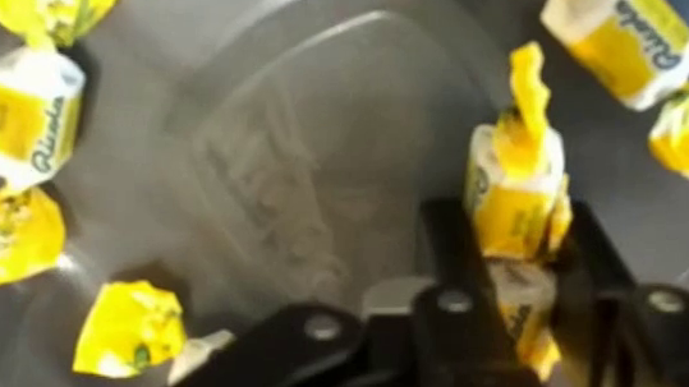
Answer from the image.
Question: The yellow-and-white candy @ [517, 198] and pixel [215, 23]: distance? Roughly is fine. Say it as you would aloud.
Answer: Six centimetres.

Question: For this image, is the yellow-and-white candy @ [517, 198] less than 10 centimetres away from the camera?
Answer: Nope.

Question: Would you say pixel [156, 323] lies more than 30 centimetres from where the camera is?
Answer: Nope.

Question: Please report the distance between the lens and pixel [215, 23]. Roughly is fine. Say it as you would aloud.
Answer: Sixteen centimetres.

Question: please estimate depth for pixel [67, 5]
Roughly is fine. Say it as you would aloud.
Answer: Fifteen centimetres.

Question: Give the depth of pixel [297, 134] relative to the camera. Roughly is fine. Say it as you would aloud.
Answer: Seventeen centimetres.

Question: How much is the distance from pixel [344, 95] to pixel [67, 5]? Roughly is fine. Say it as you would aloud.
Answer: Five centimetres.

